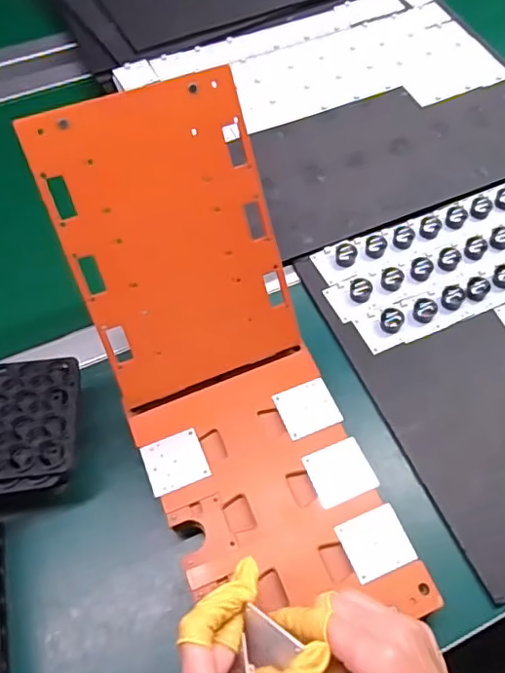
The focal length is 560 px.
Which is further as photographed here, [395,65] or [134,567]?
[395,65]

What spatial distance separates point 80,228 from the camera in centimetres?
41.9

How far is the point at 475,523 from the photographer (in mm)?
454

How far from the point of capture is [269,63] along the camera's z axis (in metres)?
0.733

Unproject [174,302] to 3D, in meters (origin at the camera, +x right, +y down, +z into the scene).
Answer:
(-0.063, -0.028, 0.459)

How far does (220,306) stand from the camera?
471 millimetres

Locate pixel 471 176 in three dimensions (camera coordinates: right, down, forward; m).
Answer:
(0.249, -0.182, 0.638)

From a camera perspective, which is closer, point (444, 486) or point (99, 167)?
point (99, 167)

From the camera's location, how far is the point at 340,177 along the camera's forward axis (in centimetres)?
63.8

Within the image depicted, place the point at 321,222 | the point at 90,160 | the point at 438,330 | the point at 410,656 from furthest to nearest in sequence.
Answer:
the point at 321,222 → the point at 438,330 → the point at 90,160 → the point at 410,656

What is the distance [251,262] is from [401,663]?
0.983 feet

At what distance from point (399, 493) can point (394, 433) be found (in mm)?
52

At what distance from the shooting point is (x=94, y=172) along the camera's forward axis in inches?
16.14

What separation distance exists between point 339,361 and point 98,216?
25.8 centimetres

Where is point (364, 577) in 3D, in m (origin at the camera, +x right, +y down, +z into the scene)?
(0.082, 0.176, 0.410)

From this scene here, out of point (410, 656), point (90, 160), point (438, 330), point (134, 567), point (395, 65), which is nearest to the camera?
point (410, 656)

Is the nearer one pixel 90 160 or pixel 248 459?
pixel 90 160

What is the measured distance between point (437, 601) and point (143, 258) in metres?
0.334

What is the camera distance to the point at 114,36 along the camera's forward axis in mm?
761

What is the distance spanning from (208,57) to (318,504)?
23.27 inches

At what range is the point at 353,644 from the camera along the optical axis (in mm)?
308

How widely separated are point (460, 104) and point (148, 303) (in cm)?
50.0

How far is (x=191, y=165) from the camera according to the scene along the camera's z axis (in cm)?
43.3
